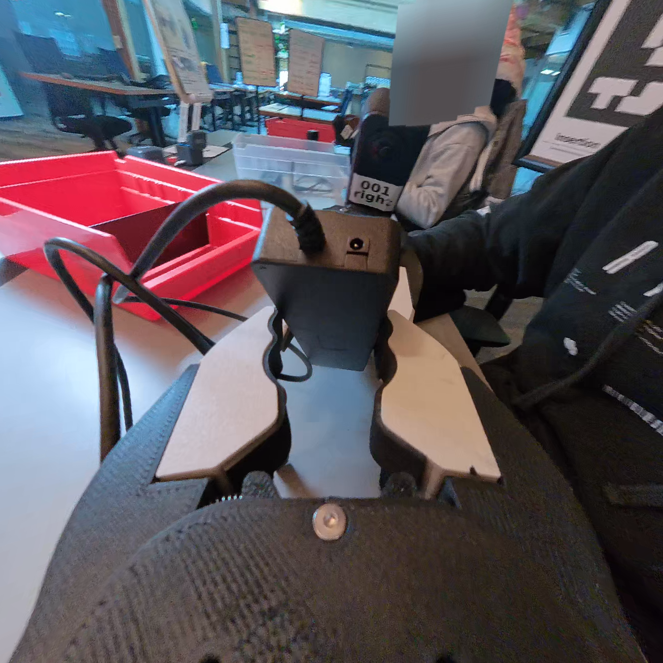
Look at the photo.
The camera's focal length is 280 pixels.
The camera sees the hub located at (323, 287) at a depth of 0.092 m.
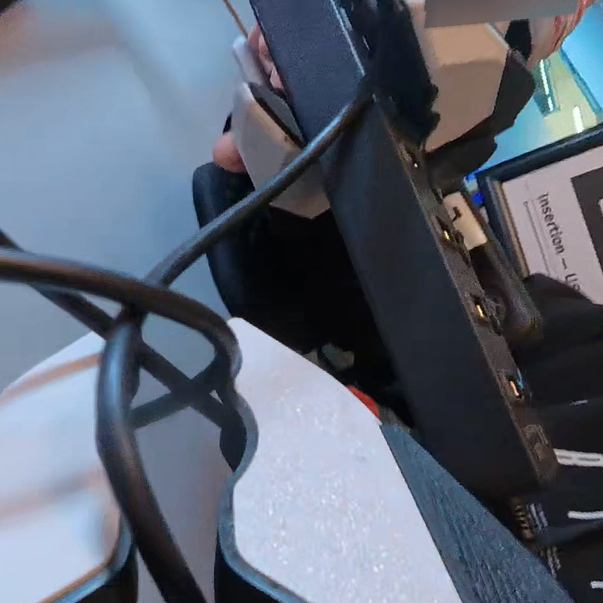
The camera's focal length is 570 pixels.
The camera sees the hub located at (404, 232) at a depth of 0.164 m.
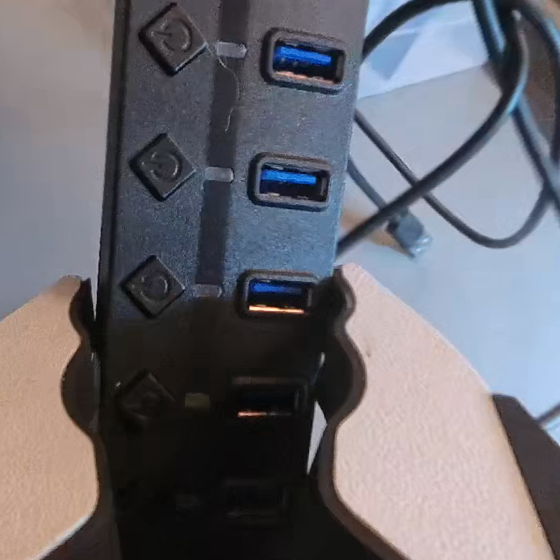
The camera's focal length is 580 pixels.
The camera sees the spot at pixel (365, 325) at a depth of 0.109 m.
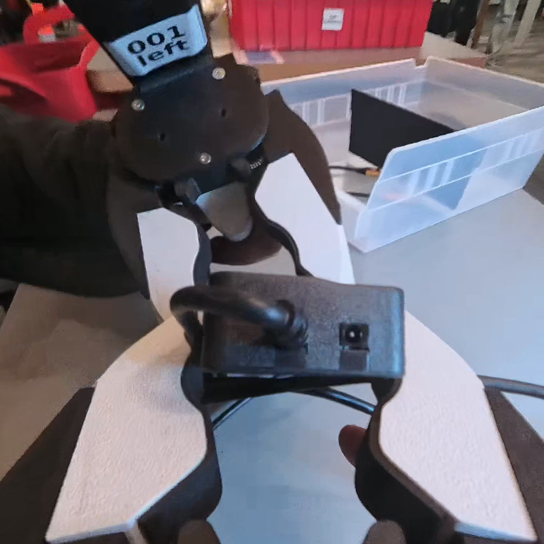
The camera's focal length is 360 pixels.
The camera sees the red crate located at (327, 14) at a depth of 0.794 m.
